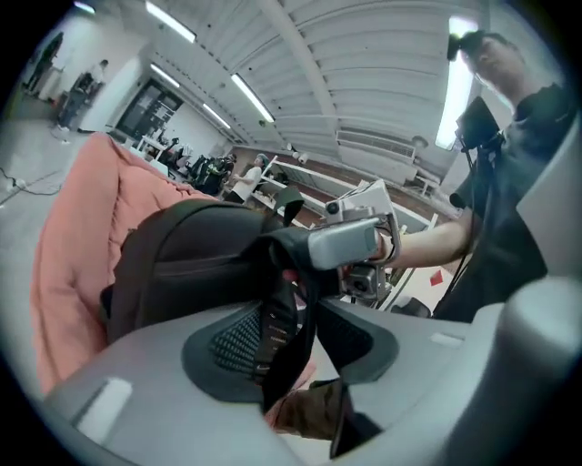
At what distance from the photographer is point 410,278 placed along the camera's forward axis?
47.62 inches

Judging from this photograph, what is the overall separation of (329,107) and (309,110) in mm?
604

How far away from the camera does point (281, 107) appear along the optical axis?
2437mm

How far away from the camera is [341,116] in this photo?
1685mm

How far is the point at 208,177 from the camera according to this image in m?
2.984

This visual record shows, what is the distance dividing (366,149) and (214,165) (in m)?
3.338

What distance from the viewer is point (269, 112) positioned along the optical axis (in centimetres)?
229.5

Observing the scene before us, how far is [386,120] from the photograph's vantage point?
1.403 metres

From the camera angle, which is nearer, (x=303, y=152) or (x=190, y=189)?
(x=190, y=189)

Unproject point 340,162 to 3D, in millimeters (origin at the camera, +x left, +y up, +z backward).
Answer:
(-1066, 1498, -2642)

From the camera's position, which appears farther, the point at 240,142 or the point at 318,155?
the point at 240,142

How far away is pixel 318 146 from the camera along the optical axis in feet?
10.064

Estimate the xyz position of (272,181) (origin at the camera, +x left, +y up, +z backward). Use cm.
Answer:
(36.4, 103.2, -265.6)

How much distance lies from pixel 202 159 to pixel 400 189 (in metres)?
5.867

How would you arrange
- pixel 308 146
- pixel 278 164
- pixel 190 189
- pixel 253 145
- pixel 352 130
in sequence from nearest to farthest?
pixel 190 189 < pixel 352 130 < pixel 278 164 < pixel 308 146 < pixel 253 145

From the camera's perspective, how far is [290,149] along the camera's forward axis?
271.2 cm

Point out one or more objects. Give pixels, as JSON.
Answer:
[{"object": "narrow webbing strap", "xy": [275, 318]}]

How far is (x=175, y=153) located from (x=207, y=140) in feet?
6.486
